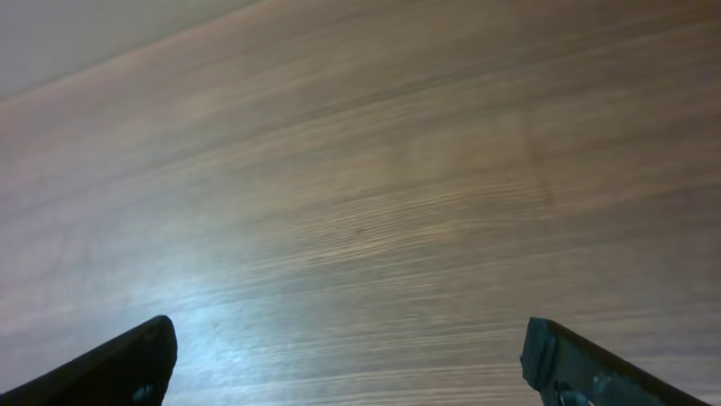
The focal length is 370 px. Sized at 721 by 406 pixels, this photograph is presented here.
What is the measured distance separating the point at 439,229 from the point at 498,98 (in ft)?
0.433

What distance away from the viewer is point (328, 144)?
350 mm

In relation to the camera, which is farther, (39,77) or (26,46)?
(39,77)

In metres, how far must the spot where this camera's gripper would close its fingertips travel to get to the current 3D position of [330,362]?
0.187

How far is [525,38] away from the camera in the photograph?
33.8 cm

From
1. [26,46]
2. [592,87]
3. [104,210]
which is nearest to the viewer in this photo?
[592,87]

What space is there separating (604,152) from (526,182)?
0.198 ft

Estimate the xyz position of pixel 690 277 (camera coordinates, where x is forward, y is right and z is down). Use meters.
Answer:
(0.224, 0.206, 0.047)

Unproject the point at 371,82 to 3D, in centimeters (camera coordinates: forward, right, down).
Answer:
(36.9, 1.5, -12.0)

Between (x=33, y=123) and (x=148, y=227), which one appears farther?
(x=33, y=123)

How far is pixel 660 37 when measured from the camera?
11.82 inches

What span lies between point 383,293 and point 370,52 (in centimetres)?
25.5

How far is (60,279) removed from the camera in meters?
0.375

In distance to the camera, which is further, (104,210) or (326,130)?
(104,210)

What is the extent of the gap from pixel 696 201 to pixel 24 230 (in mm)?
645

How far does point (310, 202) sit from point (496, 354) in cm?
18.9

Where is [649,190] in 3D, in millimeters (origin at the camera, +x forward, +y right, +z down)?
(252, 204, -8)

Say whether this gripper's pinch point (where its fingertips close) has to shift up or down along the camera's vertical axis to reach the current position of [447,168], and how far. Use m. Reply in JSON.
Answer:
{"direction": "up", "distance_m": 0.063}

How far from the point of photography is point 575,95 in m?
0.300

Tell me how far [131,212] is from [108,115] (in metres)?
0.177

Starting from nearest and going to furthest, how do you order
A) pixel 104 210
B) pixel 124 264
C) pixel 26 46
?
pixel 124 264, pixel 104 210, pixel 26 46

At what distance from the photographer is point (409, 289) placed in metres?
0.270

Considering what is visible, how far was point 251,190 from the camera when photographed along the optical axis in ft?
1.160

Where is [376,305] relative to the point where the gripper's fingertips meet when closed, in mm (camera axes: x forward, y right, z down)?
(177, 15, 42)

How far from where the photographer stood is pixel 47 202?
0.435 m

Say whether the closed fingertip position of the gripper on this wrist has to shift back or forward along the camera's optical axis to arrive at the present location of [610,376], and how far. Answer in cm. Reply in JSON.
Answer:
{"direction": "back", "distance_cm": 2.8}

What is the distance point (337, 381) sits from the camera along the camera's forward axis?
0.840 feet
